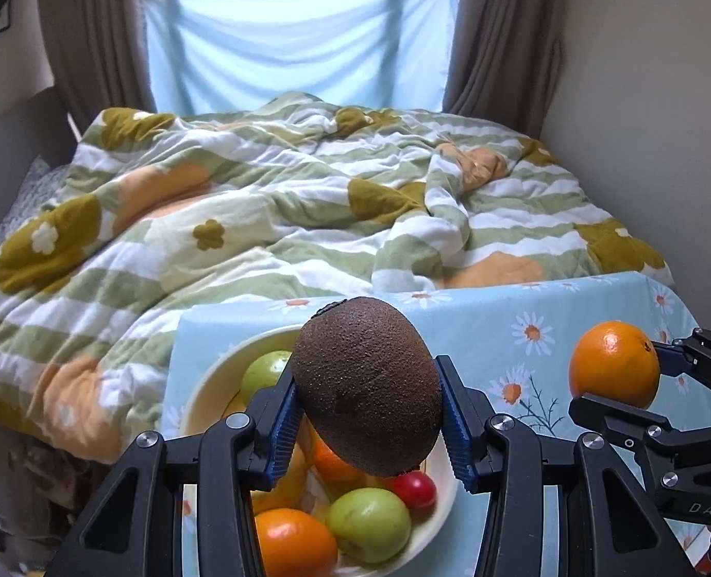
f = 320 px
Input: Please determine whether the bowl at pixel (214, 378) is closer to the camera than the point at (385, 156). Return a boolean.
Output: true
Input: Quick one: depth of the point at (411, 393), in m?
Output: 0.092 meters
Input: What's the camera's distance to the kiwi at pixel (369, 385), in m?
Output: 0.091 meters
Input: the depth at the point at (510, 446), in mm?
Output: 65 millimeters
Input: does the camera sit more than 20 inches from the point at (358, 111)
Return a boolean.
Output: true
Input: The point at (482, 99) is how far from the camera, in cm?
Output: 110.7 centimeters
